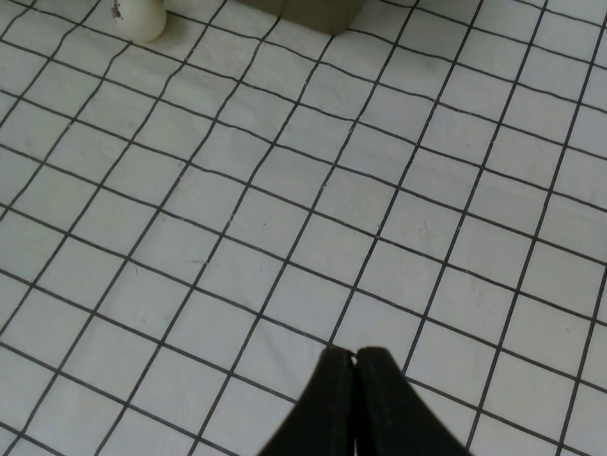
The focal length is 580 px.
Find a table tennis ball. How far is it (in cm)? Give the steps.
Pixel: (145, 24)
Edges: (114, 21), (165, 21)
Apparent span = 165 - 114 = 51 px
True span ≈ 3.7 cm
Distance from the camera = focal length · true span / apparent span = 580 · 3.7 / 51 = 42.1 cm
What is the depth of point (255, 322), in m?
0.365
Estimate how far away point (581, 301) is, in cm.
36.9
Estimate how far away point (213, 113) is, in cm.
43.2
